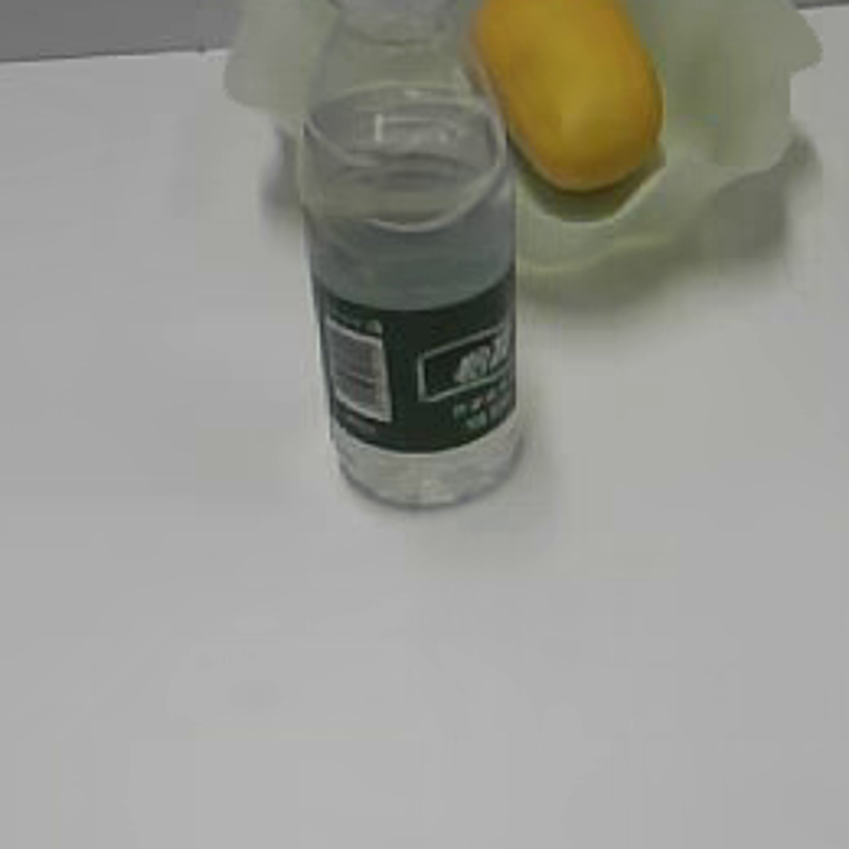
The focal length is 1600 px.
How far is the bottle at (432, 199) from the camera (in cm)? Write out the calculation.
Physical size ≈ 5.4 cm
Opposite edges: (306, 216), (510, 189)
Size in the image = sqrt((510 - 306)^2 + (216 - 189)^2) = 206 px
Depth = focal length * physical size / size in the image = 1600 * 5.4 / 206 = 41.9 cm
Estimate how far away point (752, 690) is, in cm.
44.5
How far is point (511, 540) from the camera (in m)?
0.481
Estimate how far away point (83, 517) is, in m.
0.483
